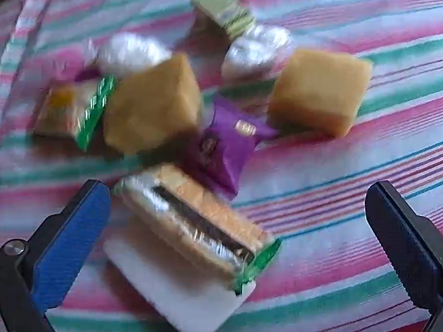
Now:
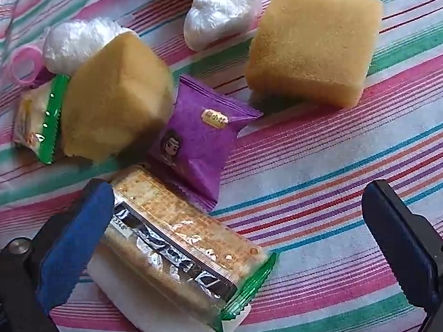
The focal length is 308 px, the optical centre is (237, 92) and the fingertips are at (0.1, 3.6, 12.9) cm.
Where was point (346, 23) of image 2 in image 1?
[347, 76]
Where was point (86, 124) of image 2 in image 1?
[133, 121]
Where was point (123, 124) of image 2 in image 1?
[164, 127]
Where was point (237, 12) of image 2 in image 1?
[267, 57]
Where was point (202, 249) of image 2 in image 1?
[225, 227]
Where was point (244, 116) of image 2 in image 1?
[265, 132]
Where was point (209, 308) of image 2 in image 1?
[231, 272]
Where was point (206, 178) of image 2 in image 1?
[231, 174]
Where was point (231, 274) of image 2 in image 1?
[251, 246]
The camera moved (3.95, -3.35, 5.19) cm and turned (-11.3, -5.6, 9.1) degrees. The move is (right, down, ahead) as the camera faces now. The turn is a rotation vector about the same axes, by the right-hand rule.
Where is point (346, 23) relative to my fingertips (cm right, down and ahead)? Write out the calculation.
Same point in image 1: (347, 76)
Lens distortion: small
Corrected for the turn = (347, 76) rotated by (11.3, 5.6, -9.1) degrees = (378, -10)
Shift in y = -10 − 23 = -33 px
Pixels from centre = -10 − 92 = -102 px
Depth = (focal length × move down − pixels from centre × move ahead) / shift = (308 × (-3.35) − (-102) × 5.19) / (-33) = (-1031.8 − (-529.38)) / (-33) = -502.42 / (-33) = 15.2 cm
Right of the camera ≈ 5.7 cm
Down from the camera ≈ -3.6 cm
Offset = (right, down, depth) − fingertips = (5.7, -3.6, 15.2) − (0.1, 3.6, 12.9) = (5.6, -7.2, 2.3) cm
Between the fingers? no
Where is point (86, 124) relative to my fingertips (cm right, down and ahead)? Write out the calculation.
Same point in image 1: (133, 121)
Lens distortion: too large to triangulate
Estimated depth ≈ 17.0 cm
Right of the camera ≈ -9.2 cm
Down from the camera ≈ 1.9 cm
Offset = (right, down, depth) − fingertips = (-9.2, 1.9, 17.0) − (0.1, 3.6, 12.9) = (-9.3, -1.7, 4.1) cm
Between the fingers? no
